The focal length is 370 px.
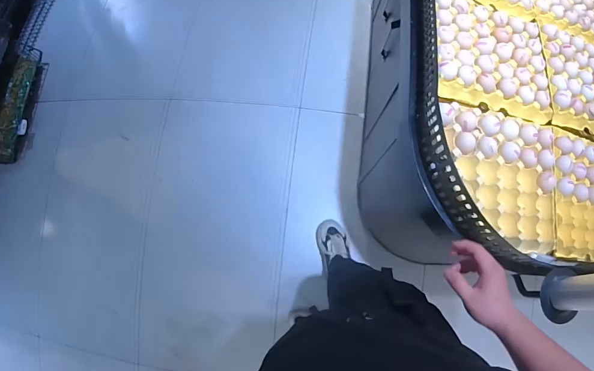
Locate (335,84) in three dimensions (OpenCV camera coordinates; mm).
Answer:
(173, -471, 1676)

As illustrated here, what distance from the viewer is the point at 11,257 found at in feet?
5.192

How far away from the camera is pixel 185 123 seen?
64.96 inches

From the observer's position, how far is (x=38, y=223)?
158.7 cm

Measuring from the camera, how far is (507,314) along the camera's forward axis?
0.430m

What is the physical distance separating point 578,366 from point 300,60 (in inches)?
63.77

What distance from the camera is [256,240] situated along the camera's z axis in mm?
1560

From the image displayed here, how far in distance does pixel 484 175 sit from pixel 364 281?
320 mm

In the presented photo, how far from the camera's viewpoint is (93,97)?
5.603 ft

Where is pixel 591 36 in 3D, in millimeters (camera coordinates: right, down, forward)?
(808, -458, 736)

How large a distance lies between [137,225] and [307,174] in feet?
2.637

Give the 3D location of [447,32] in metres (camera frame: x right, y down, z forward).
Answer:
(0.307, -0.331, 0.686)

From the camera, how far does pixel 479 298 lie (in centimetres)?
45.6

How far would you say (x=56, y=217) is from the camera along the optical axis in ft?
5.282

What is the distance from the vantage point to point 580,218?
64.0cm
